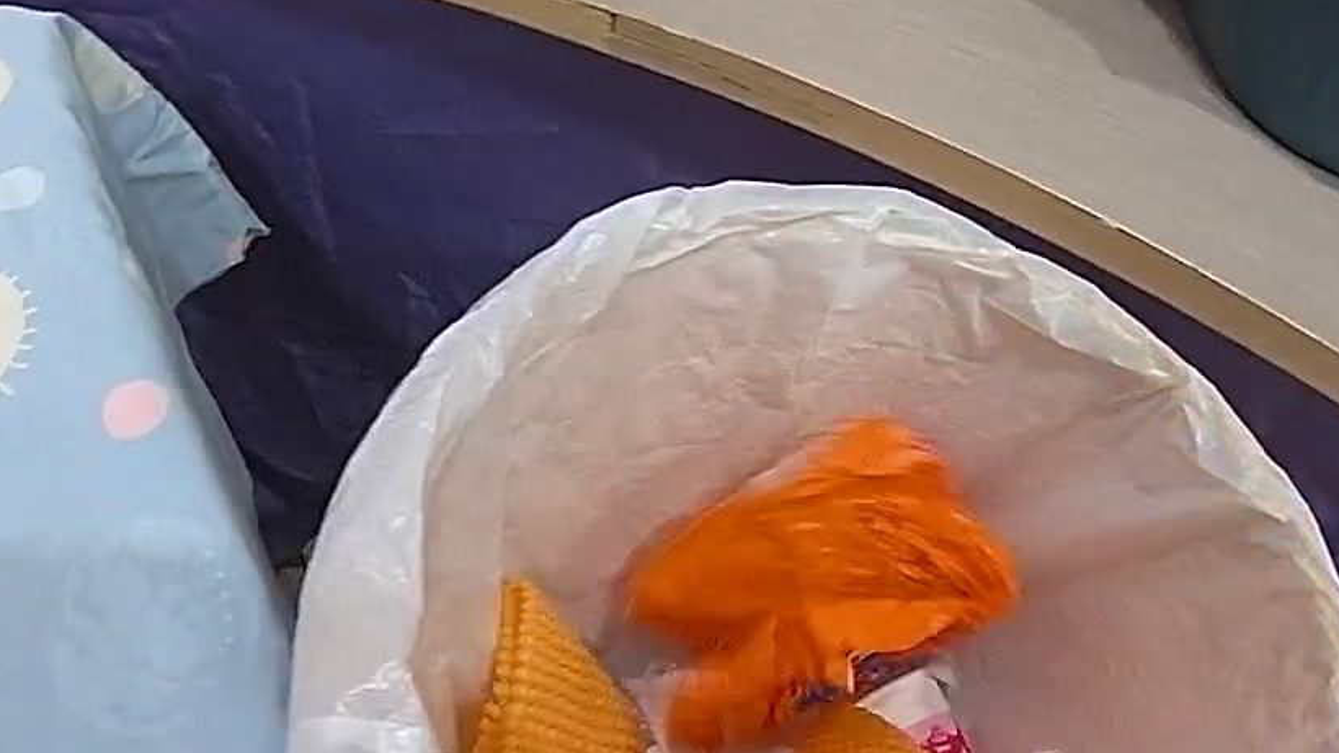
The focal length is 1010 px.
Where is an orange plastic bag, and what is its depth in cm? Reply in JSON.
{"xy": [831, 564], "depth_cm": 30.6}
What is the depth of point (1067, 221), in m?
0.278
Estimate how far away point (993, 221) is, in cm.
29.1
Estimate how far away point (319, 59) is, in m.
0.455
